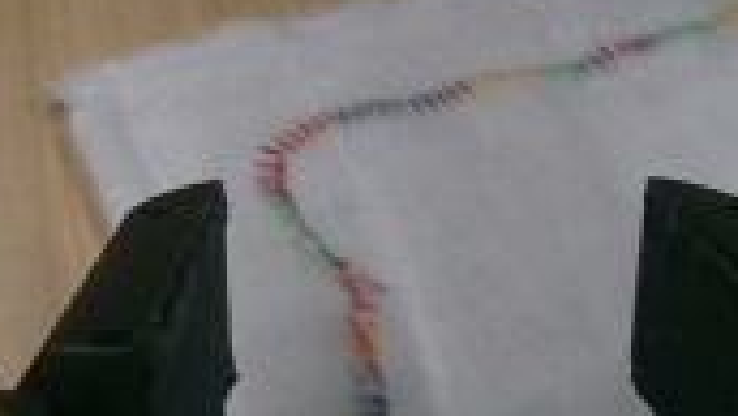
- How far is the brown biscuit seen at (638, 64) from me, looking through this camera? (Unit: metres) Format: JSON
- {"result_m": null}
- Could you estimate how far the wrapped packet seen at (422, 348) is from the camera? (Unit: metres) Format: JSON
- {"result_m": null}
